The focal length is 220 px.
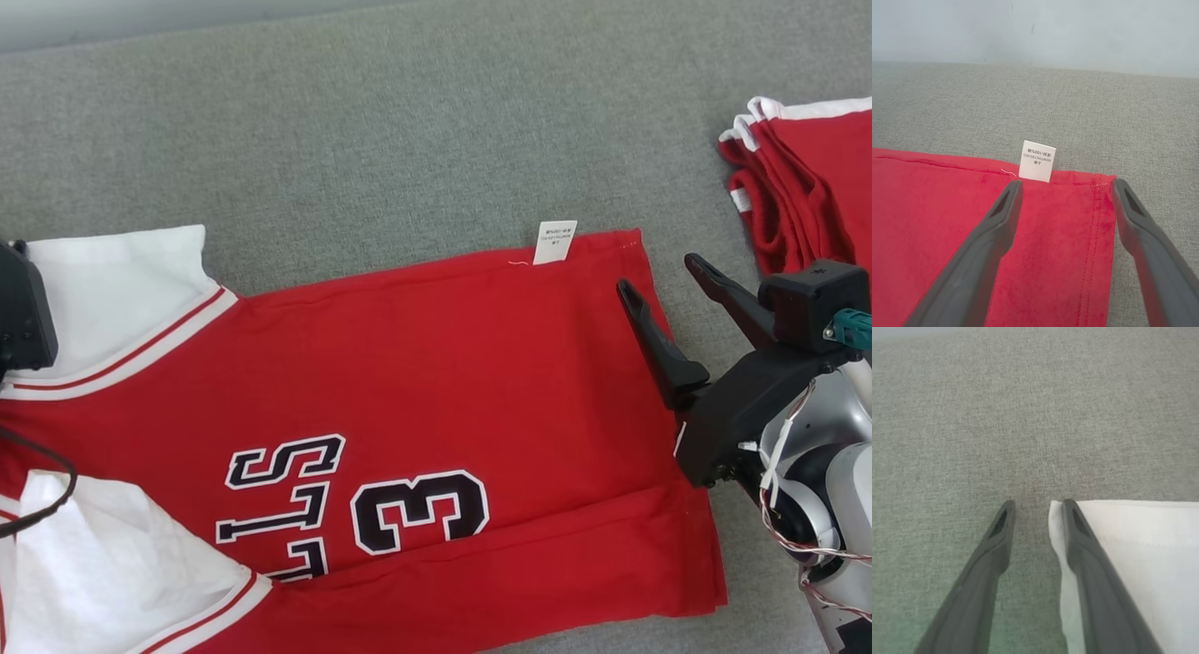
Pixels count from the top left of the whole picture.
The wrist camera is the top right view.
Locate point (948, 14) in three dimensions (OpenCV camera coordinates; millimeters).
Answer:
(-163, -282, 468)

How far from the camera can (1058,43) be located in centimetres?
44.5

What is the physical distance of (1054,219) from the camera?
169 mm

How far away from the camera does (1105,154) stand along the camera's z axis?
206 millimetres

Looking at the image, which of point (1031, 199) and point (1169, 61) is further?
point (1169, 61)

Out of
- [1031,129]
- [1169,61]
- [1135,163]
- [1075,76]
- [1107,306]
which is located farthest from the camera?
[1169,61]

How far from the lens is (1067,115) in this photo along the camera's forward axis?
0.249 metres

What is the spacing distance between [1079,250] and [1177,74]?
1.416 feet

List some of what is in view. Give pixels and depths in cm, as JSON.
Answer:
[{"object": "white label", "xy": [1037, 162], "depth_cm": 17.9}, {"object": "garment", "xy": [898, 205], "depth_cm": 19.6}]

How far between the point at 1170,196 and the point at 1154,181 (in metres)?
0.018

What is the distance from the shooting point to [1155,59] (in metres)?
0.407

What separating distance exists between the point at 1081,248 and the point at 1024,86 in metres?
0.223

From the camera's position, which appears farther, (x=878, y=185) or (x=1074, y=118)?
(x=1074, y=118)

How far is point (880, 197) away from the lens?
20.2 centimetres

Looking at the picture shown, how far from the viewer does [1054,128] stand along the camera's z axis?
9.35 inches

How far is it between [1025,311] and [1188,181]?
0.167m

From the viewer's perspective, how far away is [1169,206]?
0.165 metres

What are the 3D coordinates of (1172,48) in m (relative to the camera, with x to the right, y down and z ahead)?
(0.251, -0.213, 0.384)
